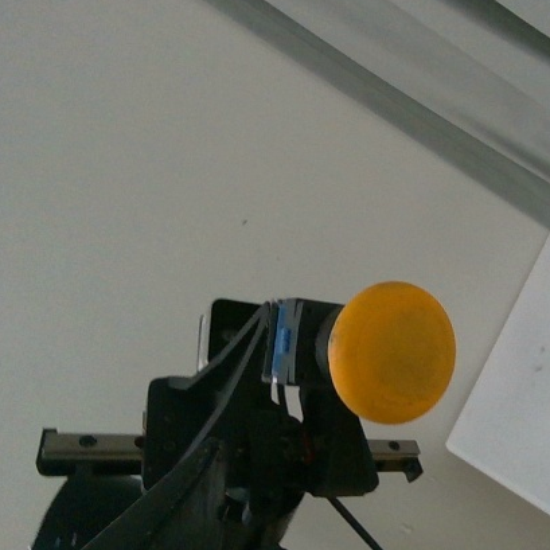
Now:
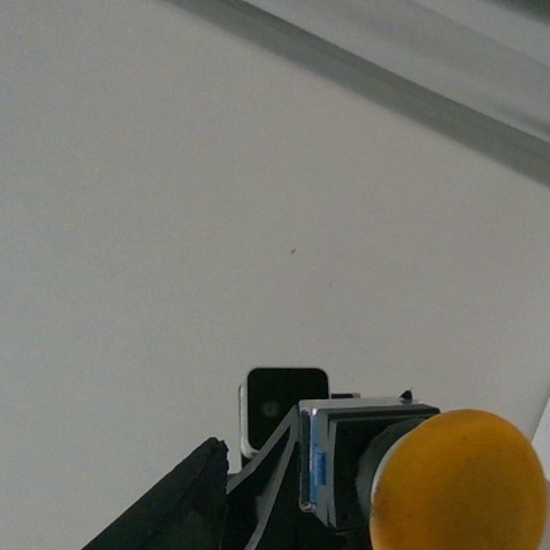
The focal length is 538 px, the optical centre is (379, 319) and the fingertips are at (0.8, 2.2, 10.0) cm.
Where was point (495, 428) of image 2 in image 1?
[423, 295]
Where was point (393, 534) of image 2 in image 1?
[345, 351]
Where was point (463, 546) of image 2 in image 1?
[393, 373]
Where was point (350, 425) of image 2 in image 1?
[313, 305]
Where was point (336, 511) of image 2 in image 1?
[296, 371]
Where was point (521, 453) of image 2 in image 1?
[439, 319]
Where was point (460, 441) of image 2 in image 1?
[397, 299]
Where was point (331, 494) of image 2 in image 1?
[293, 357]
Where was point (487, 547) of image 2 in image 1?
[409, 378]
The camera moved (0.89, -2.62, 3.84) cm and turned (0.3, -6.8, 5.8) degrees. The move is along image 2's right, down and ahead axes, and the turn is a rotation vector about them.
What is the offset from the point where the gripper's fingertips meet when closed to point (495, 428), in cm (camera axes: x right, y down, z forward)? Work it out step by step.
Match in image 1: (423, 295)
Lens distortion: small
Without the rotation = (423, 295) rotated by (-0.3, 6.8, -5.8) degrees = (486, 290)
Parallax in y = 290 - 428 = -138 px
Pixels from centre = 290 - 319 = -29 px
Depth = (focal length · move down - pixels from centre · move ahead) / parallax = (538 · (-2.62) - (-29) · 3.84) / (-138) = (-1409.56 - (-111.36)) / (-138) = -1298.2 / (-138) = 9.4 cm
Right of the camera = (x - centre x) · depth / focal length = (495 - 379) · 9.4 / 538 = 2.0 cm
Down from the camera = (y - centre y) · depth / focal length = (428 - 319) · 9.4 / 538 = 1.9 cm
From the fingertips = (right, down, depth) - fingertips = (2.0, 1.9, 9.4) - (0.8, 2.2, 10.0) = (1.2, -0.3, -0.6) cm
Between the fingers? yes
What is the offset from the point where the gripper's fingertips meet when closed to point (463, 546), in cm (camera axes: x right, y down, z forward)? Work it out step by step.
Match in image 1: (393, 373)
Lens distortion: small
Without the rotation = (393, 373) rotated by (-0.3, 6.8, -5.8) degrees = (463, 371)
Parallax in y = 371 - 546 = -175 px
Pixels from centre = 371 - 319 = 52 px
Depth = (focal length · move down - pixels from centre · move ahead) / parallax = (538 · (-2.62) - 52 · 3.84) / (-175) = (-1409.56 - 199.68) / (-175) = -1609.24 / (-175) = 9.2 cm
Right of the camera = (x - centre x) · depth / focal length = (463 - 379) · 9.2 / 538 = 1.4 cm
Down from the camera = (y - centre y) · depth / focal length = (546 - 319) · 9.2 / 538 = 3.9 cm
From the fingertips = (right, down, depth) - fingertips = (1.4, 3.9, 9.2) - (0.8, 2.2, 10.0) = (0.6, 1.7, -0.8) cm
Between the fingers? maybe
